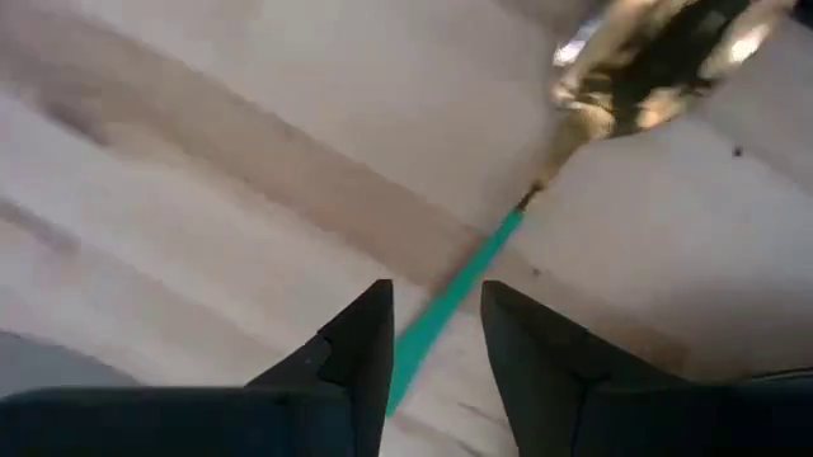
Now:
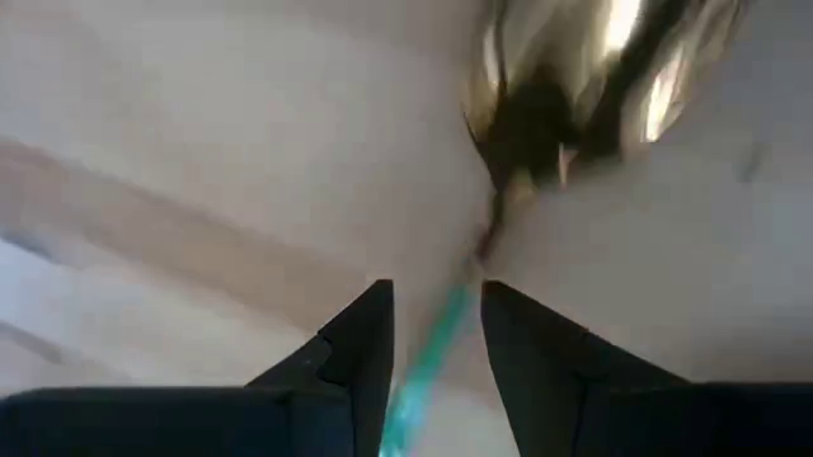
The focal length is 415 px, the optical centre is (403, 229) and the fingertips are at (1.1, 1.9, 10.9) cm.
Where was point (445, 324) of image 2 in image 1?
[484, 254]
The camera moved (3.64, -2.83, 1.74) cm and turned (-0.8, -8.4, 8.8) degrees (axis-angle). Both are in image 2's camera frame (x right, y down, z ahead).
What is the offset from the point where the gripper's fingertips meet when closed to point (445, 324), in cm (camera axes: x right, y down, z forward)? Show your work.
In image 1: (484, 254)
Lens distortion: small
With the camera's turn undone = (484, 254) rotated by (0.8, 8.4, -8.8) degrees = (552, 231)
Disparity in x = 552 - 445 = 107 px
Pixels from centre = 552 - 403 = 149 px
Depth = (focal length · move right - pixels from centre · move ahead) / disparity = (415 · 3.64 - 149 · 1.74) / 107 = (1510.6 - 259.26) / 107 = 1251.34 / 107 = 11.7 cm
Right of the camera = (x - centre x) · depth / focal length = (445 - 403) · 11.7 / 415 = 1.2 cm
Down from the camera = (y - centre y) · depth / focal length = (324 - 229) · 11.7 / 415 = 2.7 cm
Offset = (right, down, depth) - fingertips = (1.2, 2.7, 11.7) - (1.1, 1.9, 10.9) = (0.1, 0.8, 0.8) cm
If I closed now, would that point be between the fingertips? maybe
